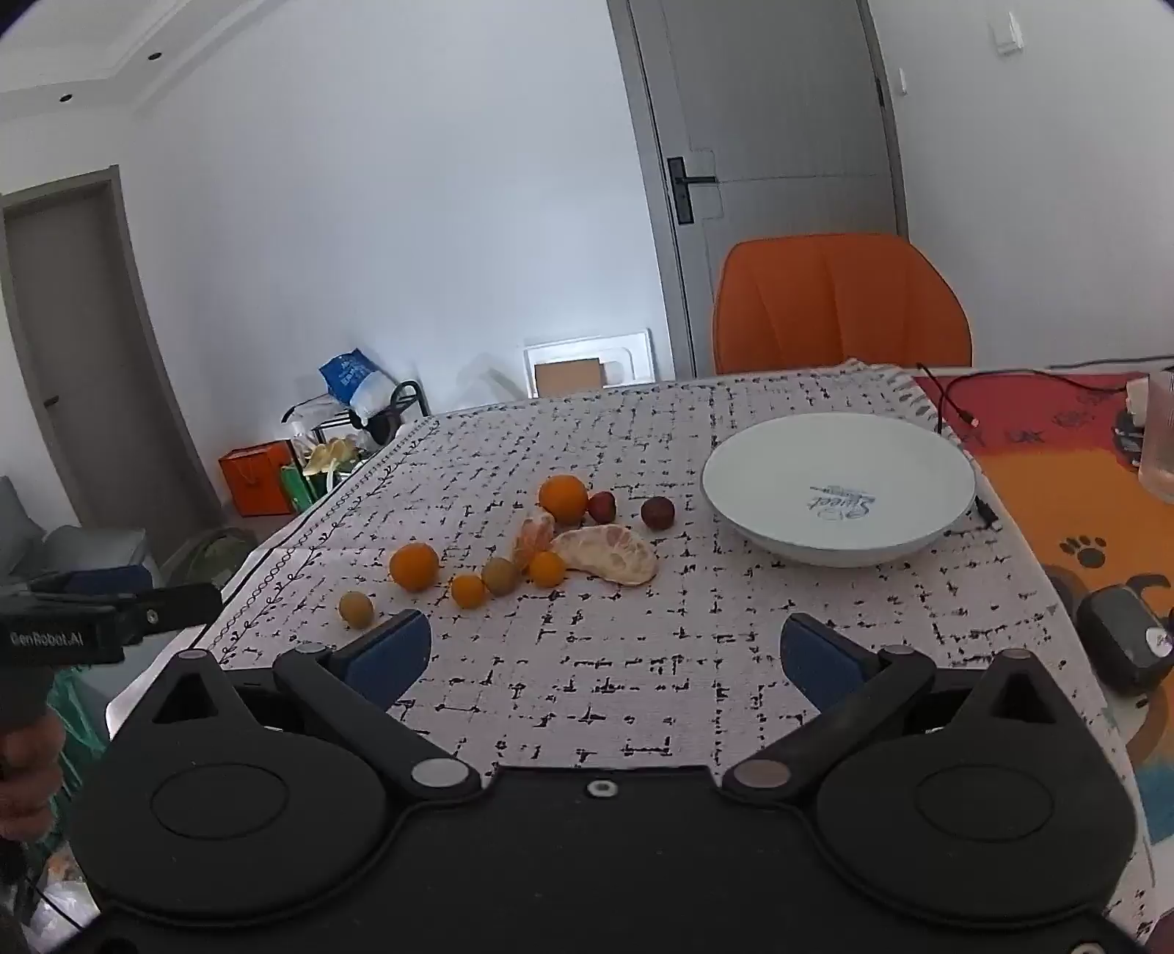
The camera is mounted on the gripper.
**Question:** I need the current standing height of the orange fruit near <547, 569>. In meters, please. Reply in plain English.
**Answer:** Its top is 0.019 m up.

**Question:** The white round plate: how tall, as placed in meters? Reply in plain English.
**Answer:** I'd say 0.039 m.

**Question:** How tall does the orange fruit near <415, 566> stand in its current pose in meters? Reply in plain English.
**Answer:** It stands 0.028 m high.

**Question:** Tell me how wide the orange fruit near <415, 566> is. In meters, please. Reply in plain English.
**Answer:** About 0.036 m across.

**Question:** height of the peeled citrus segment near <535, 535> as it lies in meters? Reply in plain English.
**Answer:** Its top is 0.026 m up.

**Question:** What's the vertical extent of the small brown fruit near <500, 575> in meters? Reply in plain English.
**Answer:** It's 0.020 m tall.

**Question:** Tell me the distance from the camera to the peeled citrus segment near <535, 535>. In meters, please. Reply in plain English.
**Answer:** Maybe 0.397 m.

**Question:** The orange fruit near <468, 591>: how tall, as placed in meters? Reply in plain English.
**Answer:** I'd say 0.016 m.

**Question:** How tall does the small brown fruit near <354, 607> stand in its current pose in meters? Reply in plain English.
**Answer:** Its top is 0.020 m up.

